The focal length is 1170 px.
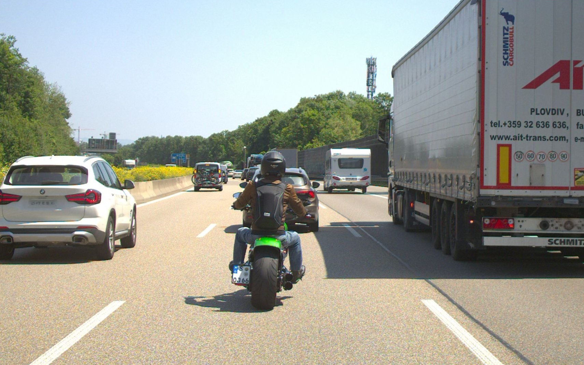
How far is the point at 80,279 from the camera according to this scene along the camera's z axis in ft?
50.8

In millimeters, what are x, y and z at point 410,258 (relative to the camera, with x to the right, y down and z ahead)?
(1949, 1244, 19165)

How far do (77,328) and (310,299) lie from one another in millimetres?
3225

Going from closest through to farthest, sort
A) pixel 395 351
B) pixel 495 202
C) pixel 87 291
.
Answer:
1. pixel 395 351
2. pixel 87 291
3. pixel 495 202

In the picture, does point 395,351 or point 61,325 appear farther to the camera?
point 61,325

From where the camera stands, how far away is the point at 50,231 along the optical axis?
1717cm

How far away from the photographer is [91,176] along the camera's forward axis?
691 inches

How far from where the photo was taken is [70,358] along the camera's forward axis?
363 inches

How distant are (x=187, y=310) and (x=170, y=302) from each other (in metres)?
0.75

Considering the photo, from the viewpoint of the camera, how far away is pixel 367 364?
8972 millimetres

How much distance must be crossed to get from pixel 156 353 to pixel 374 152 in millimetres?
56678

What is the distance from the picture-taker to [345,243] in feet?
74.6

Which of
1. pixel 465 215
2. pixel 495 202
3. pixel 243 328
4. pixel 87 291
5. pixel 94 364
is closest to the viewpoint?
pixel 94 364

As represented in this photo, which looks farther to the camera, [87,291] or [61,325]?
[87,291]

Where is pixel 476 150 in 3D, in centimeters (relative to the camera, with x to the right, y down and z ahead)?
(244, -43, 1542)

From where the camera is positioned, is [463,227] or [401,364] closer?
[401,364]

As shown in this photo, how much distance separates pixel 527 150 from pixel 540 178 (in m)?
0.41

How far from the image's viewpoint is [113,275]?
633 inches

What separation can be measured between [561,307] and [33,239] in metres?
8.16

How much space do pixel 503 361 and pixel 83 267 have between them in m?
9.55

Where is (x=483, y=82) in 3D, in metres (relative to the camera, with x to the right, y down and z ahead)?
(2.55, -1.33, 15.51)

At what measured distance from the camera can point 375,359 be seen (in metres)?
9.31

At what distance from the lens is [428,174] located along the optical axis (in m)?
23.7
